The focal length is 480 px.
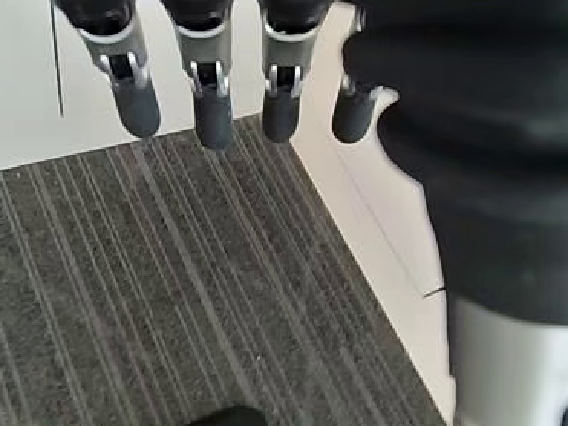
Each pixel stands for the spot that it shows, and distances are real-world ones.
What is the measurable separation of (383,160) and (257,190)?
0.758 ft

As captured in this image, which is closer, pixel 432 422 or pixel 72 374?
pixel 72 374

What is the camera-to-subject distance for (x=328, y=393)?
0.699 m

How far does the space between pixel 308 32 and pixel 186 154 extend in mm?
701

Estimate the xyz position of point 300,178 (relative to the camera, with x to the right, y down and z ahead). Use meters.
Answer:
(0.029, -0.062, 0.868)

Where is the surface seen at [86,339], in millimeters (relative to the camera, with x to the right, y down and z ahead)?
(-266, 170, 627)

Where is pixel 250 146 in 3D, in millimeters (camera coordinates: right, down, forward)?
(-63, -120, 866)

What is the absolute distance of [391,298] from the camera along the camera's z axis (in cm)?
77.4

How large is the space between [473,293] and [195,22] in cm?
11.6

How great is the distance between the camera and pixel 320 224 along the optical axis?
835mm

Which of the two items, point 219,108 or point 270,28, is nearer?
point 270,28

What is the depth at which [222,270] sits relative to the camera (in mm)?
737

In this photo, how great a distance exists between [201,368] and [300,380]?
14.9 centimetres

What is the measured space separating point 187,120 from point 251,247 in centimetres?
24.1

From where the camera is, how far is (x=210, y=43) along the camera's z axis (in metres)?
0.147

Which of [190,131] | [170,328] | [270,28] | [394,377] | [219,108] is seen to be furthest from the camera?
[190,131]

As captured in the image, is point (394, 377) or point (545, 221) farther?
point (394, 377)

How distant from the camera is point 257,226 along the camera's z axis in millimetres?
794

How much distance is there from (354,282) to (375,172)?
7.71 inches

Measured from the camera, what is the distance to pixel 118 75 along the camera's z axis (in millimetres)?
149

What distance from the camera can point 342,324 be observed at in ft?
2.487

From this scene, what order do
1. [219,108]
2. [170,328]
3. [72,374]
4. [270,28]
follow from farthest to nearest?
[170,328], [72,374], [219,108], [270,28]

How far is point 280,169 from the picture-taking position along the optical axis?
2.831 ft
